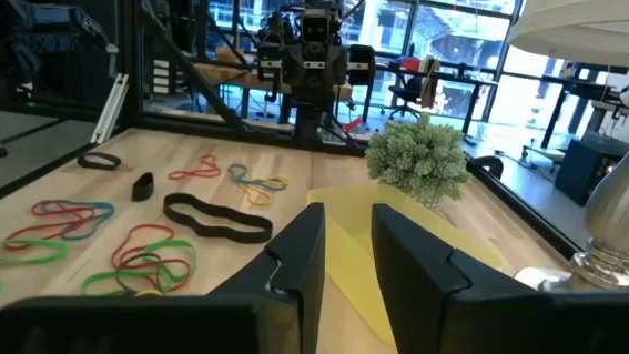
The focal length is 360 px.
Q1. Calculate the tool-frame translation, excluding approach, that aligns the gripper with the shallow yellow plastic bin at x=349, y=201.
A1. Right: 0.024 metres; down: 0.149 metres

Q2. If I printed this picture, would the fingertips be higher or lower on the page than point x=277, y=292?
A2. Higher

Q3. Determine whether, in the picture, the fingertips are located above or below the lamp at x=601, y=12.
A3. Below

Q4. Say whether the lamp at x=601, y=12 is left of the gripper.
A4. Nope

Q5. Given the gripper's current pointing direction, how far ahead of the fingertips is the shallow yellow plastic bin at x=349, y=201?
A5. 0.307 metres

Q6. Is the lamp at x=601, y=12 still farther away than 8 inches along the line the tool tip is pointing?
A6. Nope

